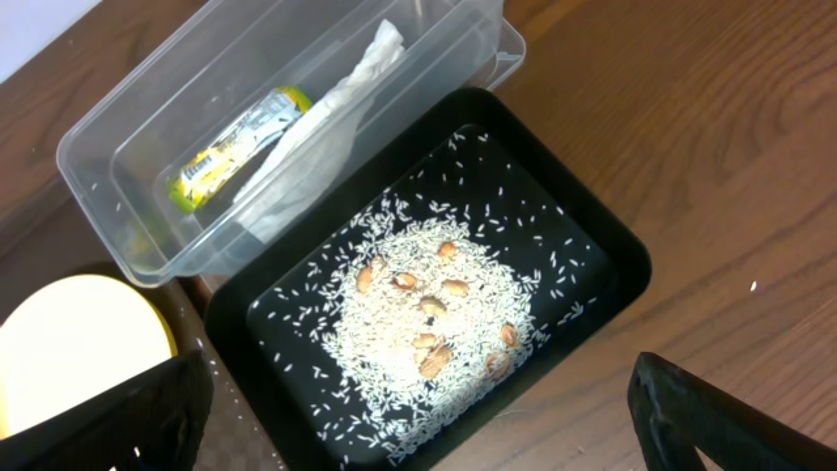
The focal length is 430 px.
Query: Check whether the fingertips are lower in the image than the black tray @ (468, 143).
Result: Yes.
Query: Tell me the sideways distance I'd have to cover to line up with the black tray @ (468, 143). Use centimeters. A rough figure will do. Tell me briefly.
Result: About 4 cm right, I think.
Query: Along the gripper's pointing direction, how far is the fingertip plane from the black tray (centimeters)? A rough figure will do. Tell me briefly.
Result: Around 26 cm to go.
